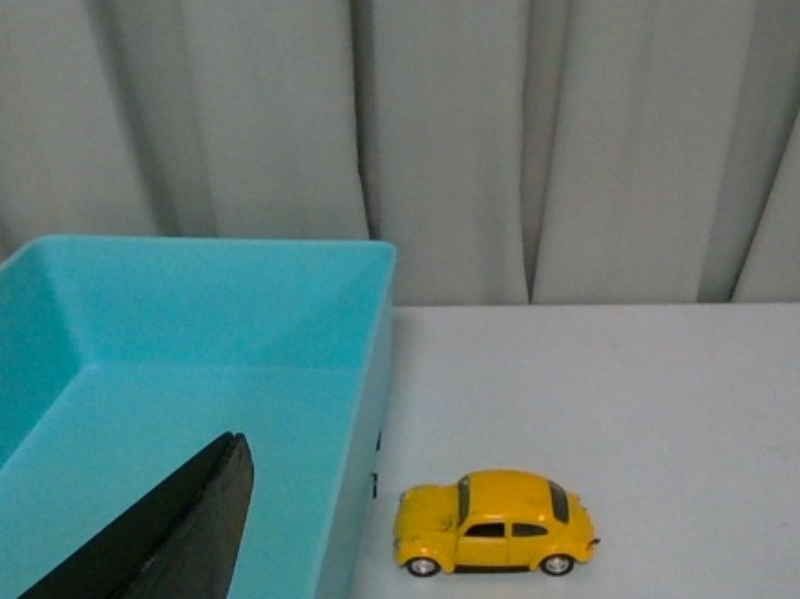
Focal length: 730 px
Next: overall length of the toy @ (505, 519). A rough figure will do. That's around 10 centimetres.
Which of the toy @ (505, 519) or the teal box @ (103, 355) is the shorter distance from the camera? the toy
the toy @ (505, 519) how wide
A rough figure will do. I'd estimate 5 centimetres.
